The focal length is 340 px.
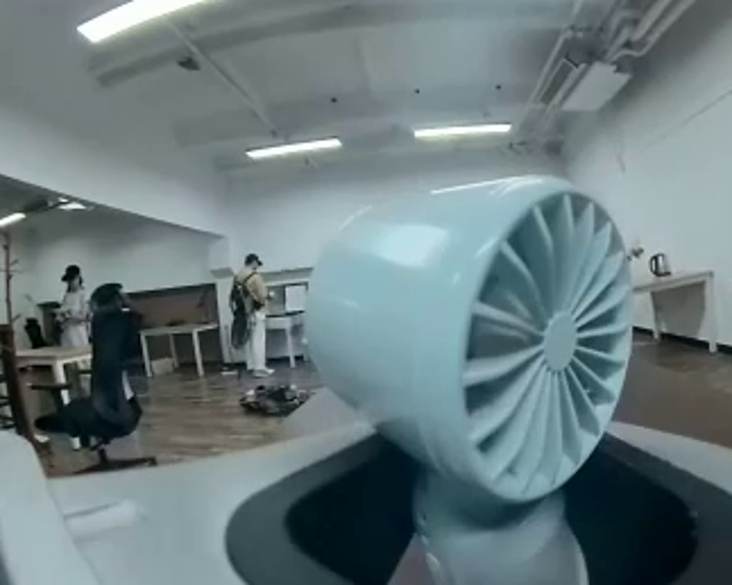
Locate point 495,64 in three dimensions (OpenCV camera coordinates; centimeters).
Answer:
(135.0, -271.1, 332.2)

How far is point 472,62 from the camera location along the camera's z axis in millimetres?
3340

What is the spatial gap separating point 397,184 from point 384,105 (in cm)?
144.4

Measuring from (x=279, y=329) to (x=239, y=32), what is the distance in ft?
14.078

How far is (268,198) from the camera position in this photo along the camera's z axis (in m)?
5.934

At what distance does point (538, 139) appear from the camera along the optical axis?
4677 mm

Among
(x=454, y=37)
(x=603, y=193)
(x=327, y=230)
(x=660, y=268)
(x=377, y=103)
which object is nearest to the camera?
(x=660, y=268)

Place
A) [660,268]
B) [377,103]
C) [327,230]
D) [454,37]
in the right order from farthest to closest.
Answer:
[327,230] > [377,103] > [454,37] > [660,268]

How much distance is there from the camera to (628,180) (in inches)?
117.90

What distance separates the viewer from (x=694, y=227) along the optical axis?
2031 millimetres

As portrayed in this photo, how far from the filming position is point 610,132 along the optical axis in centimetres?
318.9

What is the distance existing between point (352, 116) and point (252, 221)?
256.7 cm

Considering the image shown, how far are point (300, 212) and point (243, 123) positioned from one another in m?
1.645

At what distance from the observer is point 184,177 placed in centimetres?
500.0

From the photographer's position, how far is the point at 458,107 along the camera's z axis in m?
4.161

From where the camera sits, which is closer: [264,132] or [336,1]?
[336,1]

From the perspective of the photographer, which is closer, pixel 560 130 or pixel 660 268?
pixel 660 268

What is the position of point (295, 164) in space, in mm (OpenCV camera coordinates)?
(-1264, -2106, 5819)

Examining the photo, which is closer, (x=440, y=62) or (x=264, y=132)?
(x=440, y=62)

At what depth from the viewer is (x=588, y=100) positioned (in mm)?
2953

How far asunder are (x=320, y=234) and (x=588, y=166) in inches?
171.29

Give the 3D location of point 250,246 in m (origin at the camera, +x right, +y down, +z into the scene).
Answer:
(-1.968, -0.744, 6.050)

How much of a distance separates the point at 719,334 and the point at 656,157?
1910 mm
